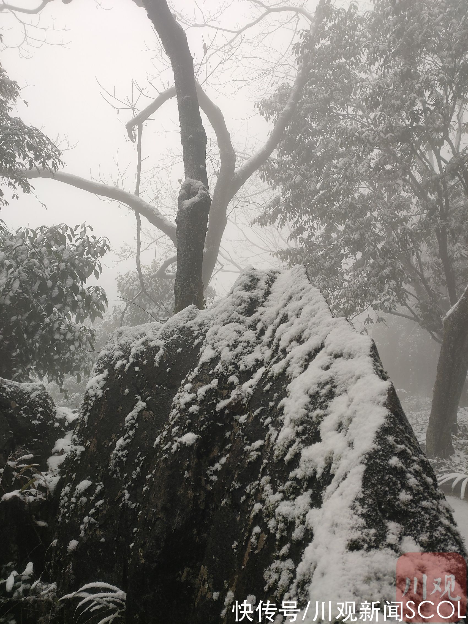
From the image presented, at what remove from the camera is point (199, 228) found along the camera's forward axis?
3.48m

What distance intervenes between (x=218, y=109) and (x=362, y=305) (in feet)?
15.6

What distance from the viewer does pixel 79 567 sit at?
67.8 inches

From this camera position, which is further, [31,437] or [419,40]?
[419,40]

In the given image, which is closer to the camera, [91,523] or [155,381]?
[91,523]

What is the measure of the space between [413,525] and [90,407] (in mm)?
1944

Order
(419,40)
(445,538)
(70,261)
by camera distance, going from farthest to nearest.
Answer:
1. (419,40)
2. (70,261)
3. (445,538)

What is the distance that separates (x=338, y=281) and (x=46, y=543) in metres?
7.24

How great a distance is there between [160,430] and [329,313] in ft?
3.53

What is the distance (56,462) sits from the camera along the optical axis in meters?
2.31

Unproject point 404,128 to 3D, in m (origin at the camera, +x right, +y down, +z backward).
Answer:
(3.08, -3.31, -6.62)

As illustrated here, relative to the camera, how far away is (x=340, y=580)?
806 millimetres

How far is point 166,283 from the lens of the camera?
11.7 m

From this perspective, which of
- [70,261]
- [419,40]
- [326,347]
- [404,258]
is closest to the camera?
[326,347]

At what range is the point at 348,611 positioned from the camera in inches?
30.1

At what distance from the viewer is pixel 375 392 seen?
1.04 meters

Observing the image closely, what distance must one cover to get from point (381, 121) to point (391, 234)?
220cm

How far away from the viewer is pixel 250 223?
9.11 m

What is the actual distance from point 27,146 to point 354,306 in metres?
6.36

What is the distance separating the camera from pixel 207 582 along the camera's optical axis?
1272mm

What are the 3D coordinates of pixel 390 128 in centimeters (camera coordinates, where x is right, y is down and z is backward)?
(287, -336, -670)

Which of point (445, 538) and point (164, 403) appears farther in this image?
point (164, 403)

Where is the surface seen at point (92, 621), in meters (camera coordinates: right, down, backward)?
(-0.60, 1.32, -1.56)
